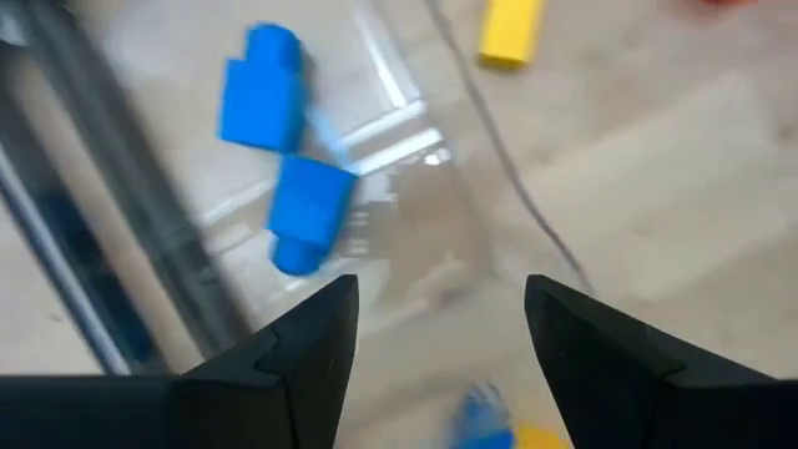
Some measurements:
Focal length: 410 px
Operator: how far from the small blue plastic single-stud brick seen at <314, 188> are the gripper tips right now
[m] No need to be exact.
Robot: 0.10
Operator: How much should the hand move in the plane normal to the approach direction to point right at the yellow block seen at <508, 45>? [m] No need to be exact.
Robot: right 0.04 / up 0.07
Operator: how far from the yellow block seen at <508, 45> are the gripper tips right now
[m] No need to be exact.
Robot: 0.15
